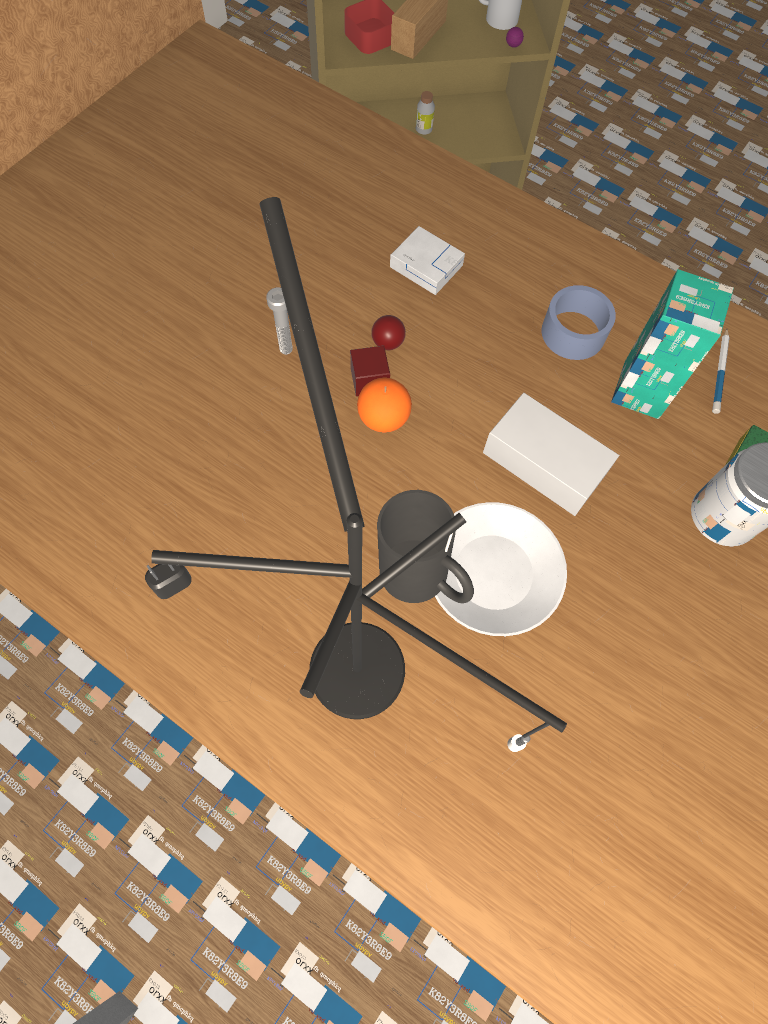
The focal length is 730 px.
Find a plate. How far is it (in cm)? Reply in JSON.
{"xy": [505, 570], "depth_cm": 91.1}
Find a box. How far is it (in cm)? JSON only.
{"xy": [549, 453], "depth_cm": 91.9}
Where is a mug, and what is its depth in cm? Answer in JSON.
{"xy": [408, 531], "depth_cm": 73.8}
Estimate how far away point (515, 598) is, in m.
0.897
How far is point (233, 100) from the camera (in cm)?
122.6
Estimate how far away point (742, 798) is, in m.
0.818
